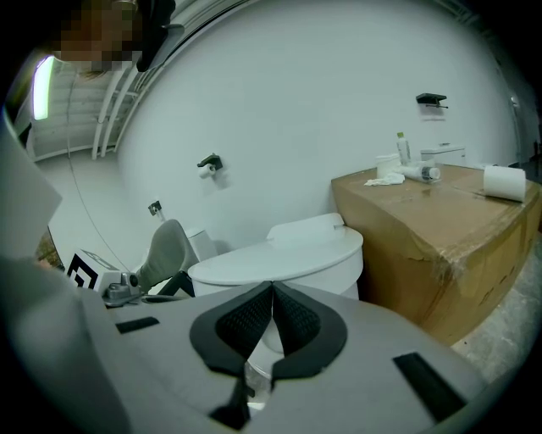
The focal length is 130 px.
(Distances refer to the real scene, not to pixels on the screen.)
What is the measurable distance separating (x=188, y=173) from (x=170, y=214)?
2.107ft

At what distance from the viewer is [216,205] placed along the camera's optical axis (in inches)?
42.02

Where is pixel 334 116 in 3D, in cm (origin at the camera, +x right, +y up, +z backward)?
(37.8, 62.4, -61.1)

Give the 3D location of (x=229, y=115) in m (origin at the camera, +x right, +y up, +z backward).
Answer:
(-0.306, 0.749, -0.754)

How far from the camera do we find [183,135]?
0.891 meters

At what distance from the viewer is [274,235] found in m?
0.678

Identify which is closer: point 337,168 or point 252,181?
point 337,168

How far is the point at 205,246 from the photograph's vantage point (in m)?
0.980

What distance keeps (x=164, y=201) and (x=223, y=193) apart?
0.906 m

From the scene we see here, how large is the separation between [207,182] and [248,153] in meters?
0.454

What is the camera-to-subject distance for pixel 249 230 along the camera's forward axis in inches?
42.27

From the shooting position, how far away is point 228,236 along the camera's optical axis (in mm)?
1158

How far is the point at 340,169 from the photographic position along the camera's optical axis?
724mm

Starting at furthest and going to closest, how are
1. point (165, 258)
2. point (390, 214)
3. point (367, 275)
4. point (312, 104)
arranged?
point (312, 104)
point (165, 258)
point (367, 275)
point (390, 214)

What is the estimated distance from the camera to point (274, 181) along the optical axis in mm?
866

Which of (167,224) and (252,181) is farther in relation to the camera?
(252,181)

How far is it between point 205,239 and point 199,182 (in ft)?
1.657
